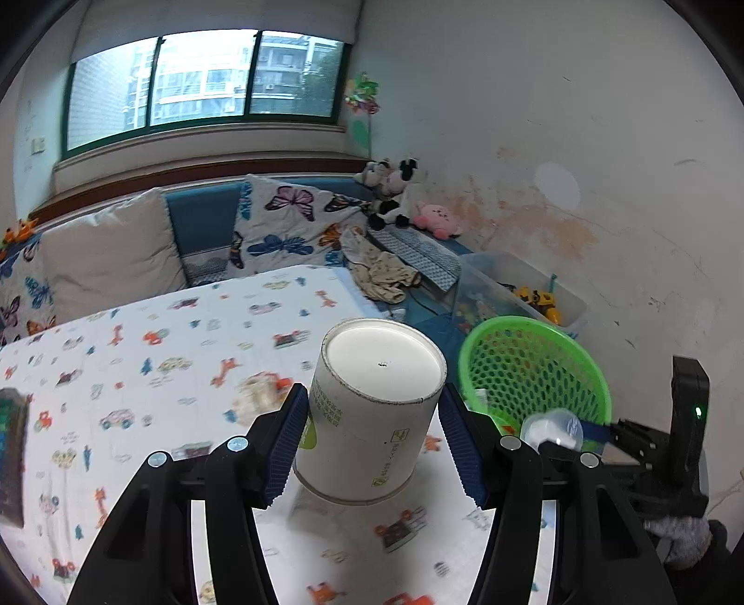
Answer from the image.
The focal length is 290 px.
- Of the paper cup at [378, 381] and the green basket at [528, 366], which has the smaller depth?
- the paper cup
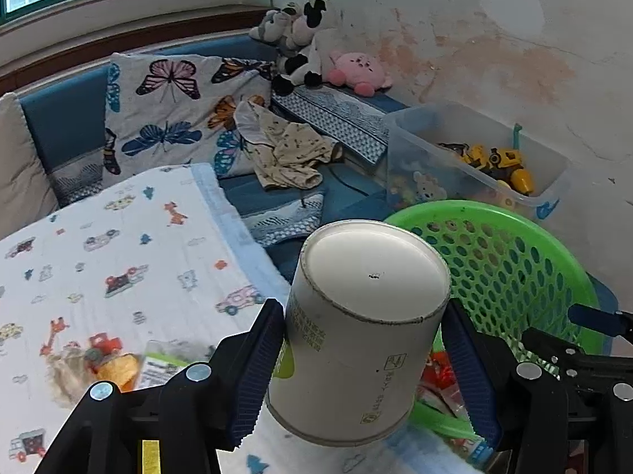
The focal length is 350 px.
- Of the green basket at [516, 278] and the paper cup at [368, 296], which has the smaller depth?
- the paper cup
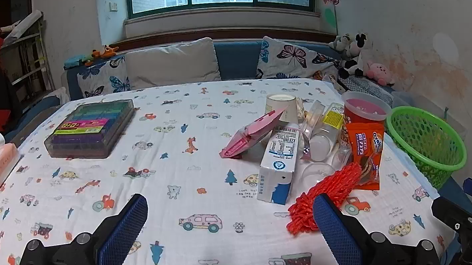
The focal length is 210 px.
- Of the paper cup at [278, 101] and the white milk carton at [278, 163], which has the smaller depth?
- the white milk carton
